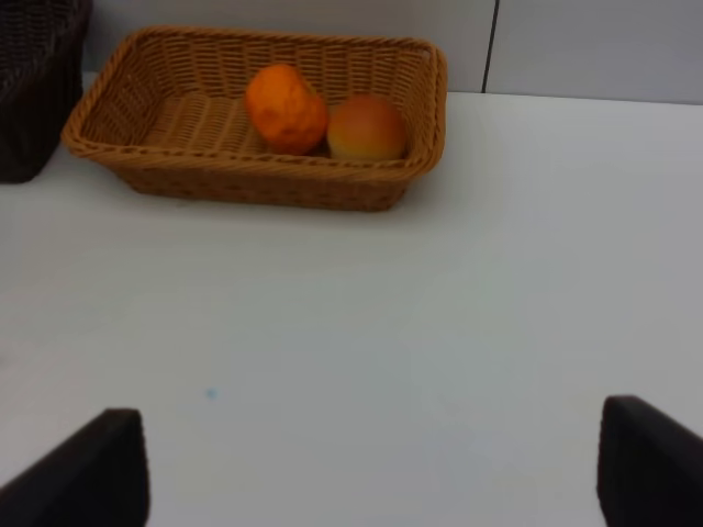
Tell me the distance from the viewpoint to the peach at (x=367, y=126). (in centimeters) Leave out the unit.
49.1

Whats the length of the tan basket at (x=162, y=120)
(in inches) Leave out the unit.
10.8

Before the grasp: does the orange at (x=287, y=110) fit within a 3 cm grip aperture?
No.

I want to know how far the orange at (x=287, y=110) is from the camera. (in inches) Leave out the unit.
19.7

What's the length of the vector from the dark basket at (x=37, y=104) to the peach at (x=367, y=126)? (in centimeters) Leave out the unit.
25.4

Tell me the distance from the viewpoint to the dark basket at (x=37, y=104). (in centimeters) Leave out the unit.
51.3

